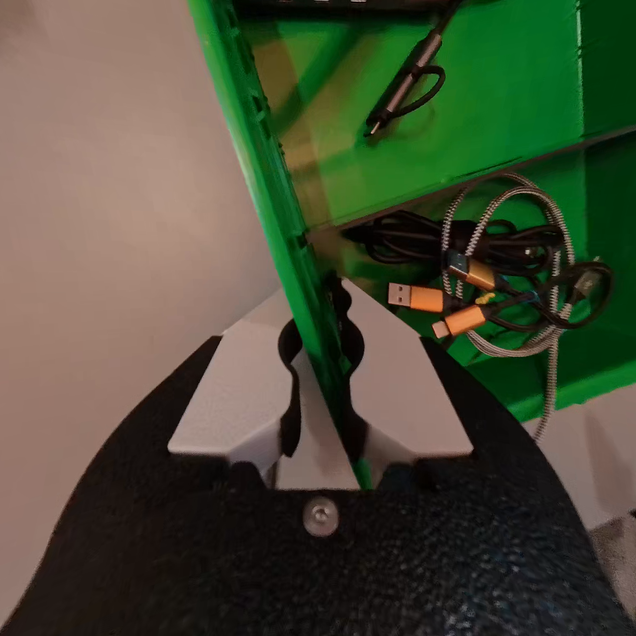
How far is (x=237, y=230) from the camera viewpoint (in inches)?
7.10

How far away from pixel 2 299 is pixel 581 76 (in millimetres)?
367

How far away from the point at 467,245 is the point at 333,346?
0.328 ft

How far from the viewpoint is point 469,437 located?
67 mm

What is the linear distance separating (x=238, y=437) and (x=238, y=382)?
17 mm

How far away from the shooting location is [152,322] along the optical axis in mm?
192

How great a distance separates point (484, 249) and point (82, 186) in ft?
0.743

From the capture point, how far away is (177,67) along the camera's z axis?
15.3cm

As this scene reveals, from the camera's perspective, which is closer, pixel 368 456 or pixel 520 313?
pixel 368 456

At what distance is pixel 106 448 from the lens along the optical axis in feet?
0.214

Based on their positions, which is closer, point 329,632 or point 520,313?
point 329,632

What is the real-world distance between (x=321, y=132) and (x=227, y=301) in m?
0.115

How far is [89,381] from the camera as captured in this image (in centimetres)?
19.9

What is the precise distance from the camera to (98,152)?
0.161 metres

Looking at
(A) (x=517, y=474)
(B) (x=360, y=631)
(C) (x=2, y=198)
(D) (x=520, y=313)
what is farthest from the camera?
(D) (x=520, y=313)

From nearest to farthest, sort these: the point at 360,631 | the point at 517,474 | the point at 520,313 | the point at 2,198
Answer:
the point at 360,631 → the point at 517,474 → the point at 2,198 → the point at 520,313

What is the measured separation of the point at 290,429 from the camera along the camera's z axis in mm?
74

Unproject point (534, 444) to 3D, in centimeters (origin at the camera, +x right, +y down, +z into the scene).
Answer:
(4.8, 2.8, 6.5)

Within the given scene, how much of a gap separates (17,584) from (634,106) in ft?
1.721

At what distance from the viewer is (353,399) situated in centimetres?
7.5

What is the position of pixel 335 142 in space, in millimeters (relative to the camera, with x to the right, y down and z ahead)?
(10, -101, 167)

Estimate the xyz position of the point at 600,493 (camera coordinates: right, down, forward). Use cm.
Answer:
(27.3, 16.8, 28.6)

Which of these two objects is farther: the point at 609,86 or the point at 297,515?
the point at 609,86
